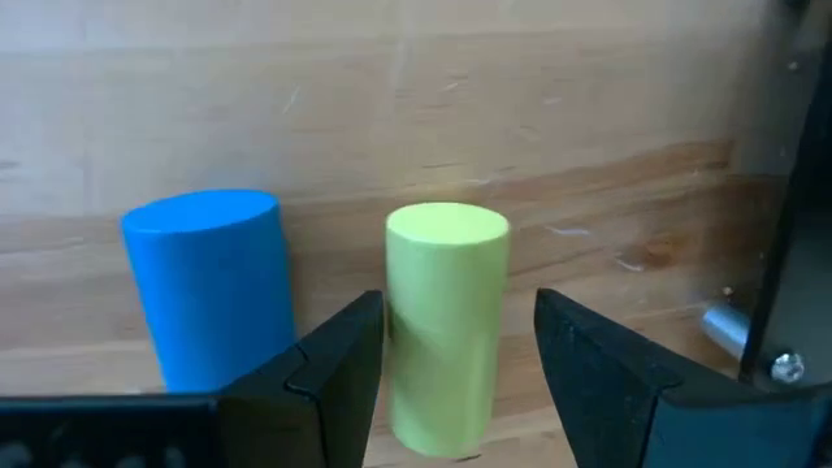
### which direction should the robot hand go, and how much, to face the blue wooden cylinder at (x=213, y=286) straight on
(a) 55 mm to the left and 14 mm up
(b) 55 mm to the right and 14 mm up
(a) 55 mm to the left and 14 mm up

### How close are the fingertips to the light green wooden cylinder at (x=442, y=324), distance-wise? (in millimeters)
12 mm

